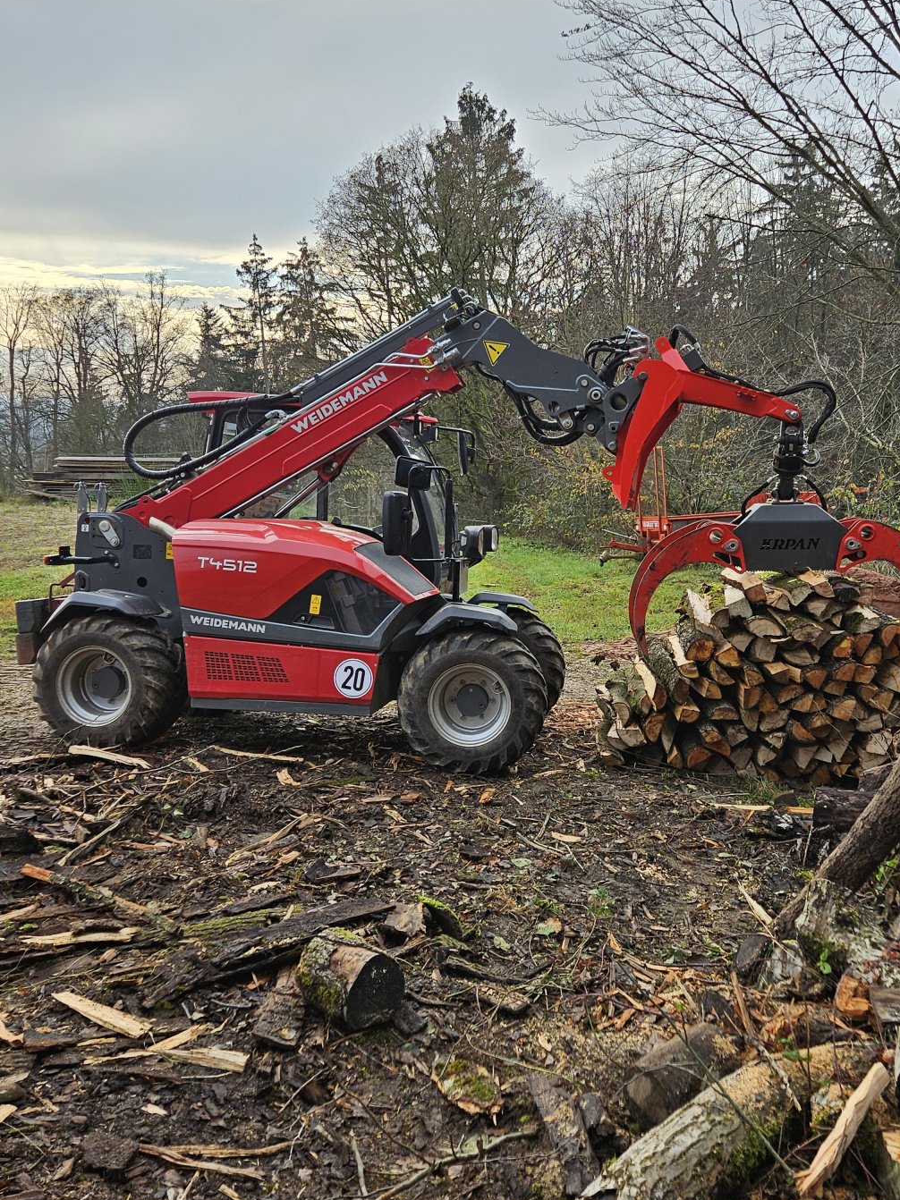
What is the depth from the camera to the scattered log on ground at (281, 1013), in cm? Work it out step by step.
Edge pixels: (294, 966), (269, 1046)
Physical size across the line of sight ~ 28.1 cm
Apparent size = sqrt((294 - 269)**2 + (1046 - 966)**2) = 84 px
Focal length ~ 910 px
Depth = focal length * physical size / apparent size = 910 * 28.1 / 84 = 304.4 cm
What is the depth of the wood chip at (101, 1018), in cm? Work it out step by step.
Edge pixels: (52, 993), (151, 1030)
Physical size across the line of sight ~ 36.1 cm
Apparent size = sqrt((151 - 52)**2 + (1030 - 993)**2) = 106 px
Depth = focal length * physical size / apparent size = 910 * 36.1 / 106 = 309.9 cm
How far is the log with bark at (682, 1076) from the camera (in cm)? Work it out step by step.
Edge pixels: (626, 1107), (727, 1036)
Physical size across the line of sight ~ 34.4 cm
Apparent size = sqrt((727 - 626)**2 + (1107 - 1036)**2) = 123 px
Depth = focal length * physical size / apparent size = 910 * 34.4 / 123 = 254.5 cm
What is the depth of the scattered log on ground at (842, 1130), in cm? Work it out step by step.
Edge pixels: (886, 1068), (801, 1196)
Physical size across the line of sight ~ 37.3 cm
Apparent size = sqrt((886 - 801)**2 + (1196 - 1068)**2) = 154 px
Depth = focal length * physical size / apparent size = 910 * 37.3 / 154 = 220.4 cm
